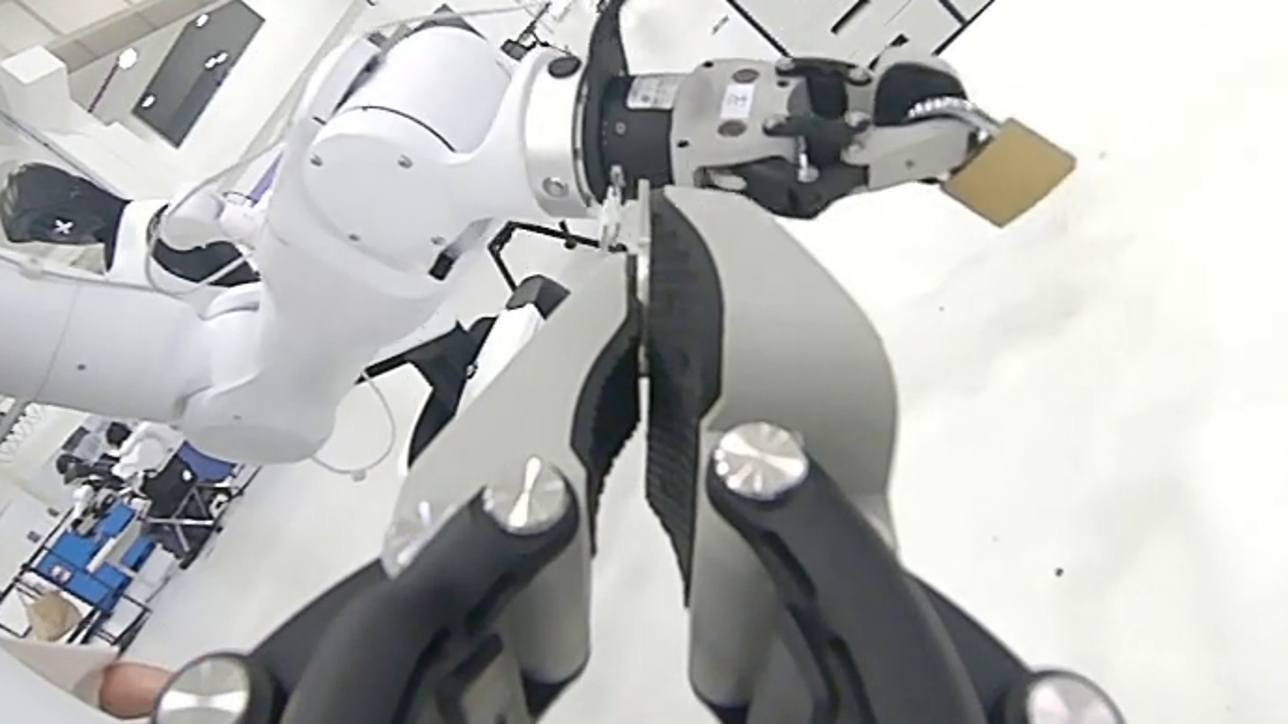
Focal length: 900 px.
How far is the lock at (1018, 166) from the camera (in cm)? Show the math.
Actual size ≈ 3.9 cm
Edges: (974, 211), (1047, 139)
Size in the image = √((1047 - 974)² + (211 - 139)²) = 103 px
Depth = focal length · actual size / size in the image = 900 · 3.9 / 103 = 34.1 cm
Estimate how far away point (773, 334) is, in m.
0.095
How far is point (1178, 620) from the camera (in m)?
0.243
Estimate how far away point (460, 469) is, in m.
0.094
